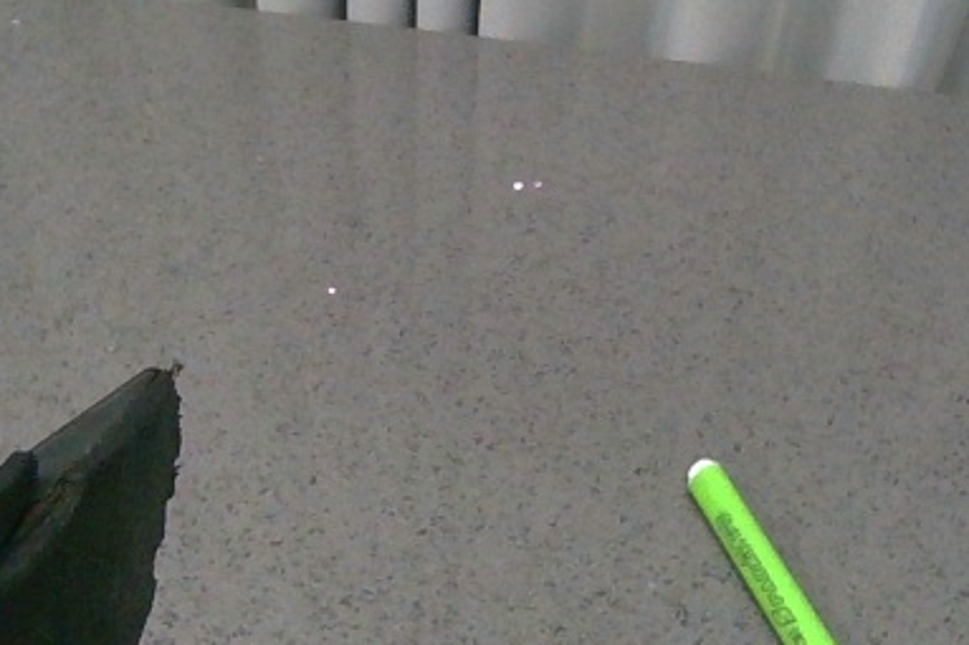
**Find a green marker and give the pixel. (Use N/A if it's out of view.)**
790,618

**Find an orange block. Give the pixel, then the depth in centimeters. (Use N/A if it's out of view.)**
N/A

